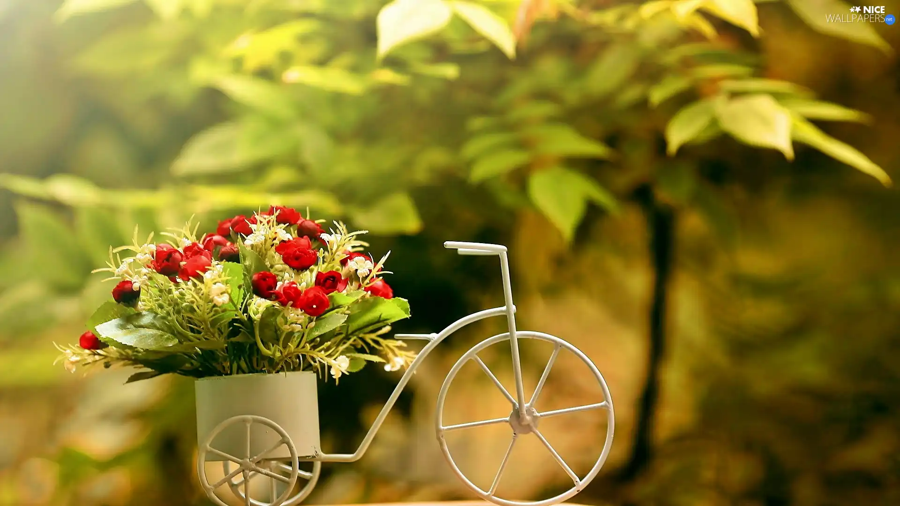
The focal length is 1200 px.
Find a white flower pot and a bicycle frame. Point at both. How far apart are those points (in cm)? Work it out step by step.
White flower pot: pixel (261, 402), depth ~ 72.7 cm
Bicycle frame: pixel (441, 338), depth ~ 75.8 cm
Gap across the image ~ 11.5 cm
Depth gap = 75.8 - 72.7 = 3.1 cm
Straight-line distance = sqrt(gap across the image**2 + depth gap**2) = sqrt(11.5**2 + 3.1**2) = 11.9 cm
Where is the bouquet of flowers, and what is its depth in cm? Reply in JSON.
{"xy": [247, 303], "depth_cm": 72.9}
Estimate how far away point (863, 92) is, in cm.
99.9
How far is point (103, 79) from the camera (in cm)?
100.1
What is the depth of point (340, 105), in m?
1.007
